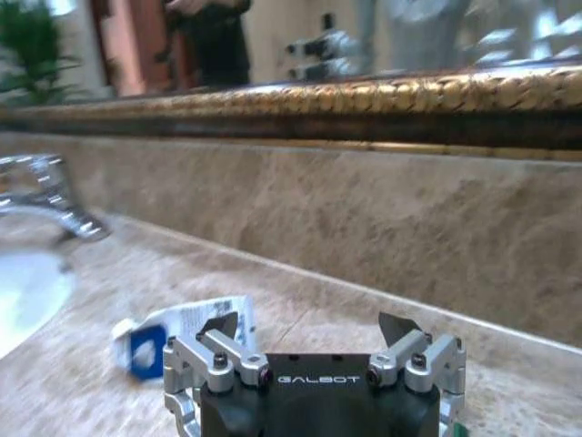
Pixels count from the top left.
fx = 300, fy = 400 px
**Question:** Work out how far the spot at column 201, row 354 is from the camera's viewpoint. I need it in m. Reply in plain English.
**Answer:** In camera coordinates, the spot at column 201, row 354 has a depth of 0.141 m.

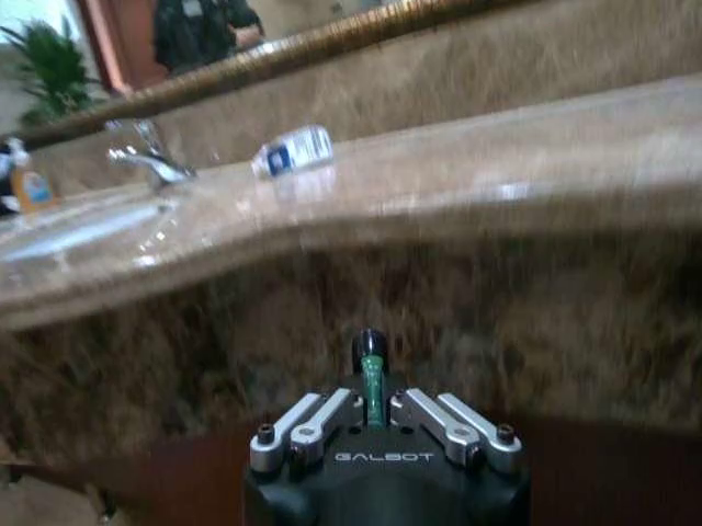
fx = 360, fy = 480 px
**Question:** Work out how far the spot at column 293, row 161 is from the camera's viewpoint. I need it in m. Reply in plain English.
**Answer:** In camera coordinates, the spot at column 293, row 161 has a depth of 0.605 m.

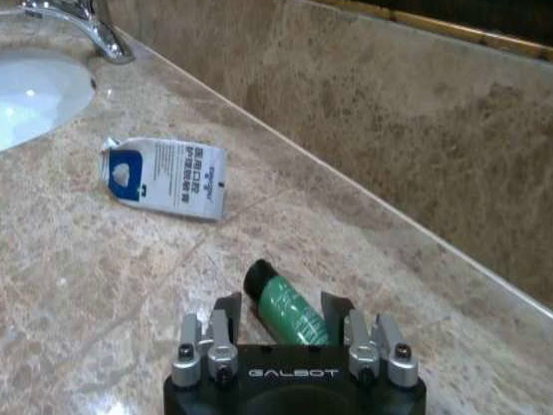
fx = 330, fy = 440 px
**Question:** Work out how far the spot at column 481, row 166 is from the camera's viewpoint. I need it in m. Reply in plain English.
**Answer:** In camera coordinates, the spot at column 481, row 166 has a depth of 0.251 m.

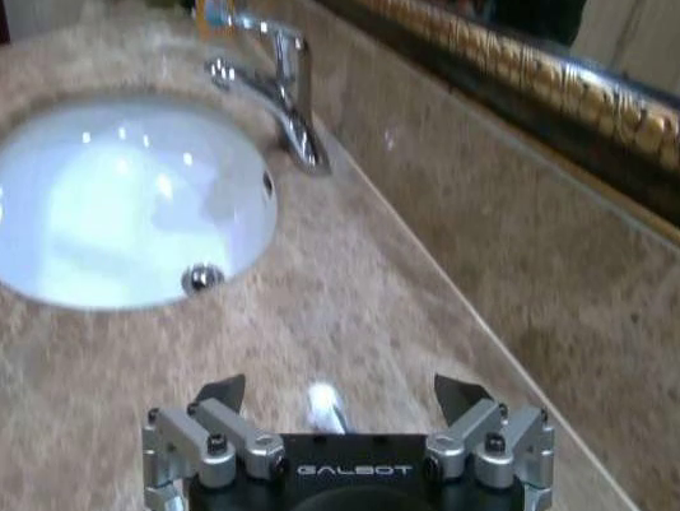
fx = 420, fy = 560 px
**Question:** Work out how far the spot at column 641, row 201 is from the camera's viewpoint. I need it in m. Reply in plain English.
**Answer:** In camera coordinates, the spot at column 641, row 201 has a depth of 0.268 m.

